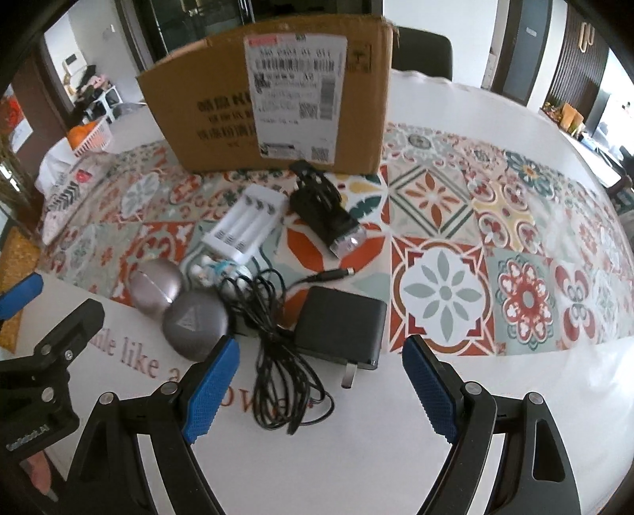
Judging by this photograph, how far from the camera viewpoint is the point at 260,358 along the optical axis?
0.495 ft

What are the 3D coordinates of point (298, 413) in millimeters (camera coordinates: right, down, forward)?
(-13, 84, 128)

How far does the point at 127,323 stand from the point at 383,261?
244 millimetres

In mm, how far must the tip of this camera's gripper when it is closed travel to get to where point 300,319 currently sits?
21

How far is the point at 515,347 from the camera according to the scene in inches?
5.74

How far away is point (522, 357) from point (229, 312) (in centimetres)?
23.2

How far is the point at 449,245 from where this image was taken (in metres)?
0.190

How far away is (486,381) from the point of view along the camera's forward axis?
13.9 cm

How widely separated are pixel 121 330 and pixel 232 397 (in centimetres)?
13.8

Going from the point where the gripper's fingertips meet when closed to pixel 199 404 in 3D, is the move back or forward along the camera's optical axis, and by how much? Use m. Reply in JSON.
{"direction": "back", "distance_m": 0.062}

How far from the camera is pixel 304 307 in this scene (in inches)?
5.82

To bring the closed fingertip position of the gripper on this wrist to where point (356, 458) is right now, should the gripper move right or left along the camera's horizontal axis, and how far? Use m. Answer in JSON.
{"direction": "right", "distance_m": 0.023}

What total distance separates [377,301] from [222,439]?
149mm

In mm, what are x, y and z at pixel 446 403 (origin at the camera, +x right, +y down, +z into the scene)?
(42, 44, 65)

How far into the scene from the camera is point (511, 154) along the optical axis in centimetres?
25.2

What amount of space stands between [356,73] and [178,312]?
21.3cm

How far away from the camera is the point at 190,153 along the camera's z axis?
0.221 m

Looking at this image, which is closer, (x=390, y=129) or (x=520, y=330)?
(x=520, y=330)

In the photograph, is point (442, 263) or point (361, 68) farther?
point (442, 263)

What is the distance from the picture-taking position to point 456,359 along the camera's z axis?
15.0cm

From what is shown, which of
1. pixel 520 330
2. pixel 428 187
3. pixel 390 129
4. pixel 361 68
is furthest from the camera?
pixel 390 129

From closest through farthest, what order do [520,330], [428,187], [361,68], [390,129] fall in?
[361,68]
[520,330]
[428,187]
[390,129]

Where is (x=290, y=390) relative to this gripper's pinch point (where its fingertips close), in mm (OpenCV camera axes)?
(-21, 43, 21)

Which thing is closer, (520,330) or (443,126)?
(520,330)

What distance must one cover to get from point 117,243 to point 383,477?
362 millimetres

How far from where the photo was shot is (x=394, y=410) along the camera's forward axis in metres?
0.140

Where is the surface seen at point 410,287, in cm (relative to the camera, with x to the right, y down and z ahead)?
(6.8, 1.1, 17.7)
